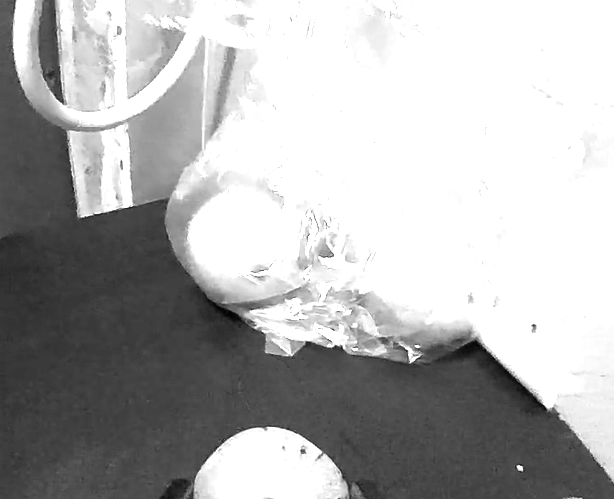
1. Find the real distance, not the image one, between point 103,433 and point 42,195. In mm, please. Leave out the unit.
878
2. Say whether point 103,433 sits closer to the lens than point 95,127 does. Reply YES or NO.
YES.
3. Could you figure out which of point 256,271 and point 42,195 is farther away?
point 42,195
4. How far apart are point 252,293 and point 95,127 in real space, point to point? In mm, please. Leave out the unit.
291
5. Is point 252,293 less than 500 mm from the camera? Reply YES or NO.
YES.
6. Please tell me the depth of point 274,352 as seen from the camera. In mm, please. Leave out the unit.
285
